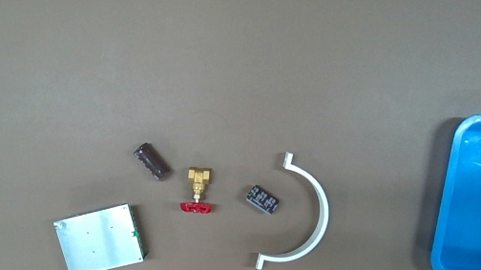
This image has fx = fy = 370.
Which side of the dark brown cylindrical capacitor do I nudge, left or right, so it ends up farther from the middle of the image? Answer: right
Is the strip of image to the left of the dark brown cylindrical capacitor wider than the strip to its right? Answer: no
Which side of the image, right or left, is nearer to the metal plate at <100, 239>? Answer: left
